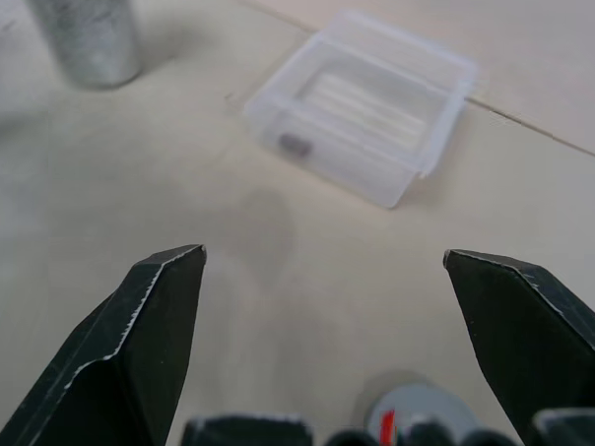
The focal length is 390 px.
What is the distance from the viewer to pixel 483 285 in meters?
0.085

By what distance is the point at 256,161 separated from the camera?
0.792 ft

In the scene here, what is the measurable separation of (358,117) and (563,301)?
0.720 feet

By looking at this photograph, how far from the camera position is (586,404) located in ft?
0.194

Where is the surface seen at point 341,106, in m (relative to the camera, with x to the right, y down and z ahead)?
(0.031, -0.082, 0.273)

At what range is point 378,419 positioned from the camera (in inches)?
6.57

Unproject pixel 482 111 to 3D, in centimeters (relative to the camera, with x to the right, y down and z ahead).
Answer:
(14.3, -8.6, 29.8)

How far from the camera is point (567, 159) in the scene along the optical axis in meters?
0.285

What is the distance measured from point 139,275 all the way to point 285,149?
187 mm

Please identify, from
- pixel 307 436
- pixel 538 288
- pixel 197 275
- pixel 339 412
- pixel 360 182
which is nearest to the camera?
pixel 307 436

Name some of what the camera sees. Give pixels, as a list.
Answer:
- lid (414, 415)

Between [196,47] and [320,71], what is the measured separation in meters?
0.096

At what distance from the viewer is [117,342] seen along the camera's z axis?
5.9cm

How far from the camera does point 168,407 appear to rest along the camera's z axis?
72mm

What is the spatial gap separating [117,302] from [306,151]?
197mm

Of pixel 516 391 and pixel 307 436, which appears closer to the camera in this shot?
pixel 307 436

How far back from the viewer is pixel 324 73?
0.963ft

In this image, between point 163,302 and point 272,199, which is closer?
point 163,302
